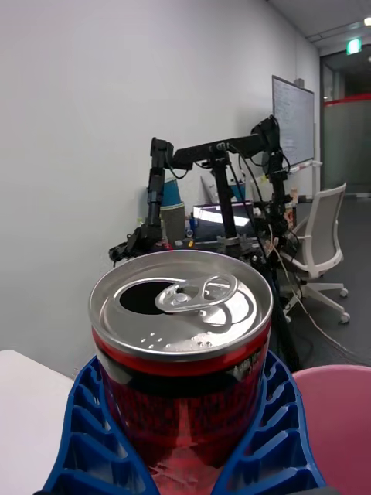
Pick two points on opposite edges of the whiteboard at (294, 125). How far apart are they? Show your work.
Actual size ≈ 85.9 cm
Endpoints: (293, 84), (295, 163)
Size in pixels = √((295 − 293)² + (163 − 84)²) = 79 px
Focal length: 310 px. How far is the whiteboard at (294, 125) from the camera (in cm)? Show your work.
Depth = focal length × actual size / size in pixels = 310 × 85.9 / 79 = 337.1 cm
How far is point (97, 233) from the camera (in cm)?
159.6
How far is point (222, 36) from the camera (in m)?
2.56
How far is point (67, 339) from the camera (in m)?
1.49
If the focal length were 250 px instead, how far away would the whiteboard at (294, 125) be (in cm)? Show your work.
Depth = focal length × actual size / size in pixels = 250 × 85.9 / 79 = 271.8 cm
